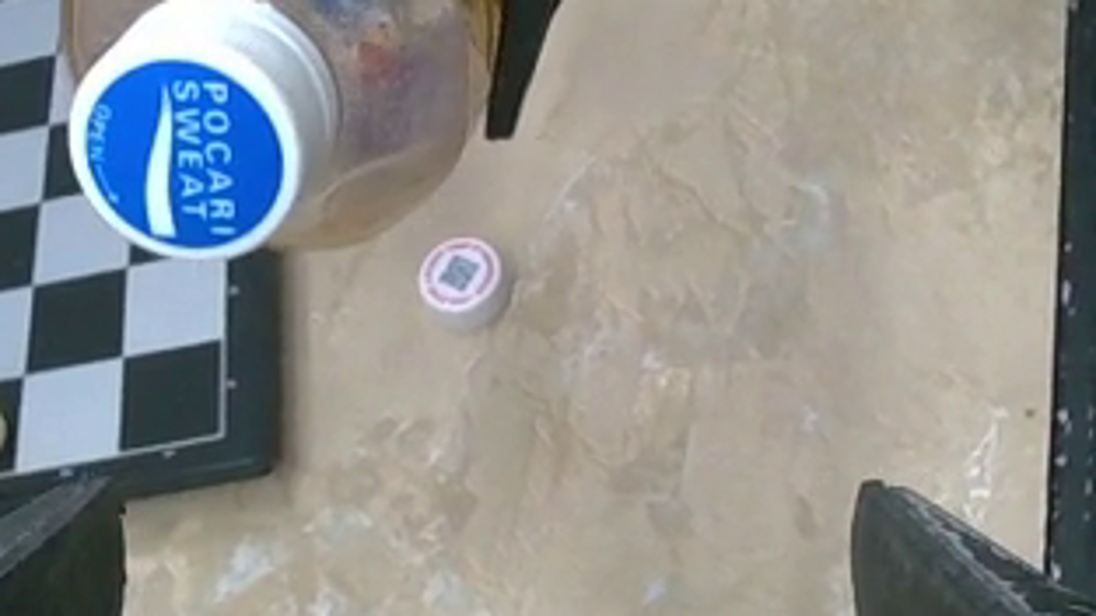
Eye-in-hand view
- Estimate where the blue label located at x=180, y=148 is relative to the camera in 3D, returning x, y, z in inches with axes x forward, y right, z up.
= (6.5, -1.8, 0.7)
